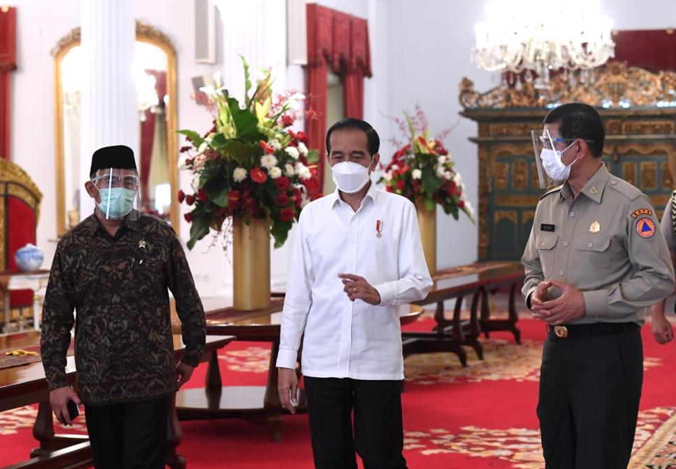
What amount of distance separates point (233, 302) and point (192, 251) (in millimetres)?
6926

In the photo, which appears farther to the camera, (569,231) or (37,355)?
(37,355)

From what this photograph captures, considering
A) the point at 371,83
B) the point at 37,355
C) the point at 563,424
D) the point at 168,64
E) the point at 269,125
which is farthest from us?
the point at 371,83

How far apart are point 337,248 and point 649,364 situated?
5.77 metres

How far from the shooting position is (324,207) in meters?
3.22

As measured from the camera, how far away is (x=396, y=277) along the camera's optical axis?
319 cm

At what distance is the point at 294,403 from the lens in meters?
3.16

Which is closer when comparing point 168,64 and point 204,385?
point 204,385

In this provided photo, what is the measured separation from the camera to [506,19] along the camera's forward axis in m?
12.5

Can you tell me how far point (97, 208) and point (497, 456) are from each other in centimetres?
279

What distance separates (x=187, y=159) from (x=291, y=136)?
0.59 m

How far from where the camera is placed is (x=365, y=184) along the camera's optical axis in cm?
318

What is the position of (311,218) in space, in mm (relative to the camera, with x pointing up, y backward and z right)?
(51, -3227, -81)

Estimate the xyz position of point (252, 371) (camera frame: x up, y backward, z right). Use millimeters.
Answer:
(-1075, -8134, -672)

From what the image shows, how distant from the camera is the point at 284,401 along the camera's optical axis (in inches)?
124

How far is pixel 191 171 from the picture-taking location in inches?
227

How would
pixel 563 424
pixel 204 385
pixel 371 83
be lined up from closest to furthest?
pixel 563 424, pixel 204 385, pixel 371 83

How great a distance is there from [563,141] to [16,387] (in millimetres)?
1974

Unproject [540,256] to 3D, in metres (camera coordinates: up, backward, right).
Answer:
(-0.07, -3.24, 0.63)

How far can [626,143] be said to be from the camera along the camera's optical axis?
1404cm

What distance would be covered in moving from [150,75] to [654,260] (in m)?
10.4

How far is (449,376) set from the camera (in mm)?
7806

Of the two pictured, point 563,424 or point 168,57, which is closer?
point 563,424
